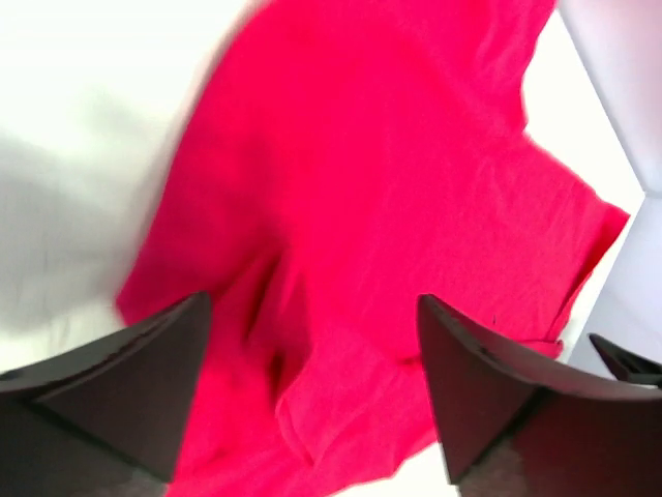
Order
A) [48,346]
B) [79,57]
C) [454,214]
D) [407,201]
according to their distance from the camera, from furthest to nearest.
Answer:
[454,214], [407,201], [48,346], [79,57]

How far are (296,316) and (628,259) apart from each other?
2.543 ft

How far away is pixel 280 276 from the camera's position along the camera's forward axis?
198 mm

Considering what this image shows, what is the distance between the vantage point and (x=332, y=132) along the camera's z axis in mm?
189

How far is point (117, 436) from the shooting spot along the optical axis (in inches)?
3.35

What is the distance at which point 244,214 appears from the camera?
0.174m

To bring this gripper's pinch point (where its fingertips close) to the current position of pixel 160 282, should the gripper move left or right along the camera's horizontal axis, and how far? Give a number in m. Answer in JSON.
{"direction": "left", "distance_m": 0.062}

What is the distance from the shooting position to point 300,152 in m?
0.180

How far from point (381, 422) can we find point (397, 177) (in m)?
0.203

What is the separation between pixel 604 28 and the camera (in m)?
0.306

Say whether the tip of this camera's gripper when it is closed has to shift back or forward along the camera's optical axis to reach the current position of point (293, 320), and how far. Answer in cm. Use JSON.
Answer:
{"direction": "forward", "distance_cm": 6.6}

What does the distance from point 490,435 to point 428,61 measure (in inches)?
7.63

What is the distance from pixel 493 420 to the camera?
0.081 m

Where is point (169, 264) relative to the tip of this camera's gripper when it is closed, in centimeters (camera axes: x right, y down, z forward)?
(-5.8, -1.3, 1.1)

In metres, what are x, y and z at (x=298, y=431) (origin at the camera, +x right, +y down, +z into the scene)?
(-0.018, 0.108, 0.246)

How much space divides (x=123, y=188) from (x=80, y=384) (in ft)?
0.293

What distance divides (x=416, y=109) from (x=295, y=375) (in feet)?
0.531

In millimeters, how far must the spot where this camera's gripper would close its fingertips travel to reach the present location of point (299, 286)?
63

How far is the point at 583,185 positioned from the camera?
0.459m

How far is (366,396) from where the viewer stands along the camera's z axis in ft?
0.969

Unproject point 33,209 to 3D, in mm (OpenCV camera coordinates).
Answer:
(-94, -14, 128)

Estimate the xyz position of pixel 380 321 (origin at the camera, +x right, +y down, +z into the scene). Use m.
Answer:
(0.035, 0.046, 0.276)

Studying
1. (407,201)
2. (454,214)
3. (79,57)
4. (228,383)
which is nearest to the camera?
(79,57)

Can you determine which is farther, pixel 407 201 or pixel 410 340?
pixel 410 340

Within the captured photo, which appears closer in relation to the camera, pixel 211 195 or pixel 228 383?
pixel 211 195
